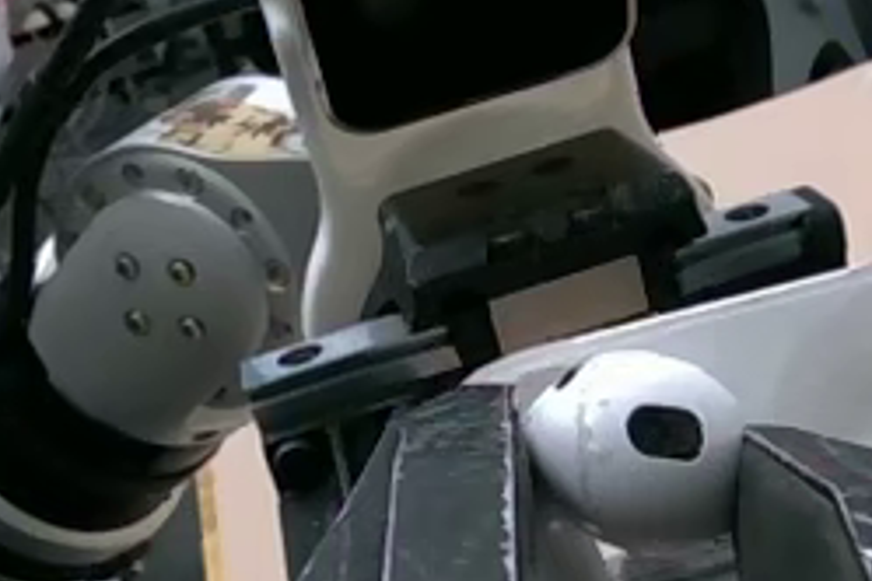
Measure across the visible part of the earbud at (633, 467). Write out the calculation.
Physical size ≈ 1.4 cm
Edges: (633, 351), (633, 547)
Apparent size = 547 - 351 = 196 px
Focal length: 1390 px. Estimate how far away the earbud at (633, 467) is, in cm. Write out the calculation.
Depth = focal length * physical size / apparent size = 1390 * 1.4 / 196 = 9.9 cm
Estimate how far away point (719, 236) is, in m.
0.177
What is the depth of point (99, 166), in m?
0.263
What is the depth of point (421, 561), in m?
0.073
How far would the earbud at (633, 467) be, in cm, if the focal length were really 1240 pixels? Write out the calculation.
Depth = focal length * physical size / apparent size = 1240 * 1.4 / 196 = 8.9 cm
